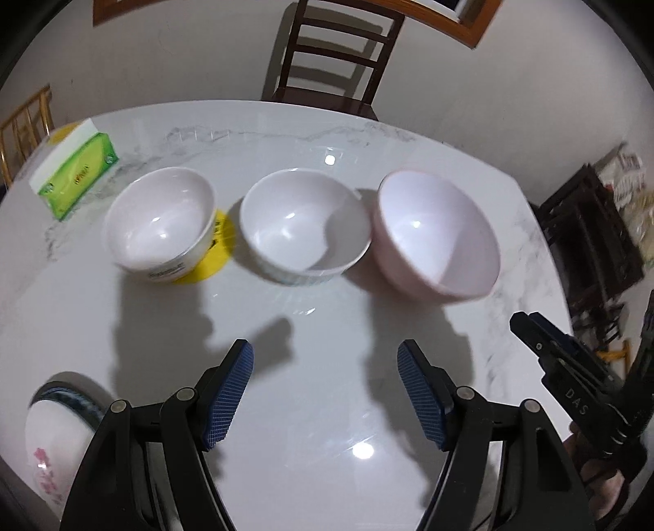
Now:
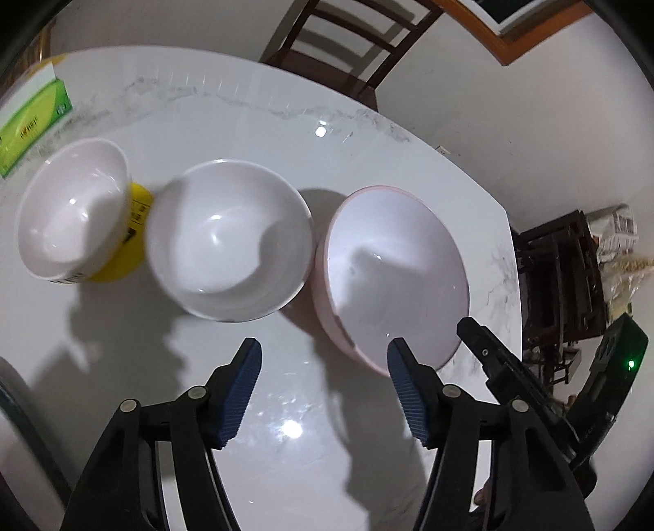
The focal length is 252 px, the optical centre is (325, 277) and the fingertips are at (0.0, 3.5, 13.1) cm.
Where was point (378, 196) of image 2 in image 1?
[407, 176]
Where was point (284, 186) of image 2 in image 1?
[335, 182]
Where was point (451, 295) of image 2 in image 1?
[485, 254]
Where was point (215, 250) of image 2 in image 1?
[291, 242]
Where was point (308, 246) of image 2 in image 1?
[365, 219]
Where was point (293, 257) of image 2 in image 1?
[355, 234]
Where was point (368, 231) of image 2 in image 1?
[407, 209]
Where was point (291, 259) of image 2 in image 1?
[354, 236]
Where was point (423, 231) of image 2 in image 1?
[450, 202]
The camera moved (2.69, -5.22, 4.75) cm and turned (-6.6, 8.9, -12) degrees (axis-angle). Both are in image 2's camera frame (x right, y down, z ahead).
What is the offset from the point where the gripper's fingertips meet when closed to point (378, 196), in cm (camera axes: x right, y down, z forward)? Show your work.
Match in image 1: (407, 176)
Lens distortion: too large to triangulate
Depth ≈ 19.0 cm
Right of the camera ≈ 4.2 cm
Down from the camera ≈ -6.5 cm
Offset = (right, down, depth) − fingertips = (4.2, -6.5, 19.0) − (0.0, 3.5, 13.1) = (4.2, -10.0, 5.9) cm
Would the fingertips close on that exact spot? no
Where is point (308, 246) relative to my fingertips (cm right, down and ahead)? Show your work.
Match in image 1: (365, 219)
Lens distortion: small
Corrected for the turn = (365, 219) rotated by (6.6, -8.9, 12) degrees = (341, 195)
Parallax in y = 195 − 246 = -51 px
Pixels from centre = 195 − 277 = -82 px
Depth = (focal length × move down − pixels from centre × move ahead) ÷ parallax = (252 × (-5.22) − (-82) × 4.75) ÷ (-51) = (-1315.44 − (-389.5)) ÷ (-51) = -925.94 ÷ (-51) = 18.2 cm
Right of the camera = (x − centre x) × depth ÷ focal length = (308 − 325) × 18.2 ÷ 252 = -1.2 cm
Down from the camera = (y − centre y) × depth ÷ focal length = (246 − 277) × 18.2 ÷ 252 = -2.2 cm
Offset = (right, down, depth) − fingertips = (-1.2, -2.2, 18.2) − (0.0, 3.5, 13.1) = (-1.2, -5.7, 5.1) cm
Would the fingertips close on that exact spot? no
